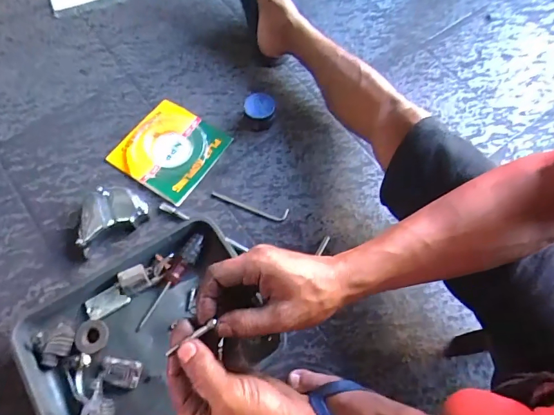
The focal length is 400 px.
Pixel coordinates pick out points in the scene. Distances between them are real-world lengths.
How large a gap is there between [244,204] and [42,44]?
604 millimetres

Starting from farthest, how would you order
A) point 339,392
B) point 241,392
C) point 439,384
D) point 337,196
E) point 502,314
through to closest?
point 337,196
point 439,384
point 339,392
point 502,314
point 241,392

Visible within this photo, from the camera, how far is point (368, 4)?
0.952 meters

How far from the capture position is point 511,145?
816 mm

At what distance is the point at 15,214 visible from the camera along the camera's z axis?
0.725m

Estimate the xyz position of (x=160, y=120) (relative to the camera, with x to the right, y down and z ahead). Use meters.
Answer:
(-0.236, -0.176, 0.804)

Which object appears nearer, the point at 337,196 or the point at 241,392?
the point at 241,392

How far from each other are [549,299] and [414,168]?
0.240 m

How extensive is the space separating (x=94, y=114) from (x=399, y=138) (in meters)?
0.606

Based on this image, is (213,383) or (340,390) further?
(340,390)

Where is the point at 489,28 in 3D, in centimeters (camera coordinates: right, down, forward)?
(50.4, -42.4, 94.1)

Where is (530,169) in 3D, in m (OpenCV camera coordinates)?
(0.237, -0.036, 0.371)

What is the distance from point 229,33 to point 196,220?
0.475 meters

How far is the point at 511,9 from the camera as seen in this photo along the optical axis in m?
0.968

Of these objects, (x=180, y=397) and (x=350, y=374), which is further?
(x=350, y=374)

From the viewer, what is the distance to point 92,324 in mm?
642

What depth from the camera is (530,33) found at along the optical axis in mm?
937

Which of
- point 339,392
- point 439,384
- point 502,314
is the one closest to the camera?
point 502,314

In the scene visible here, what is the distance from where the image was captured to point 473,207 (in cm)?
37.3

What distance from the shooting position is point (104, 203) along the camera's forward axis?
72.4 cm

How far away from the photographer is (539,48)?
918mm

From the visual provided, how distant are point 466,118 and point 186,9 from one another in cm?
69.4

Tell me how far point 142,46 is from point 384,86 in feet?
1.804
